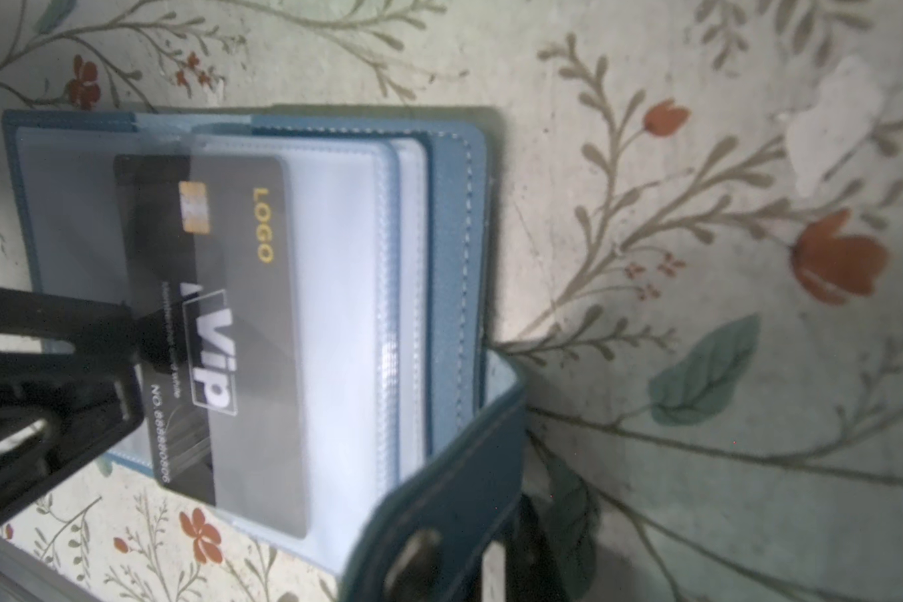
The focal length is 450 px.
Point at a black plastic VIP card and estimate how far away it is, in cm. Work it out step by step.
Location: (201, 208)
Edges: (198, 156), (224, 508)
Size in the image = sqrt((224 - 198)^2 + (508 - 156)^2) = 353 px
Real size: about 8.4 cm
Distance = focal length * real size / size in the image = 450 * 8.4 / 353 = 10.7 cm
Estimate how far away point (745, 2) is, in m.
0.067
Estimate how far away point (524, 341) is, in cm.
8.9
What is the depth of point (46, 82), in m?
0.137
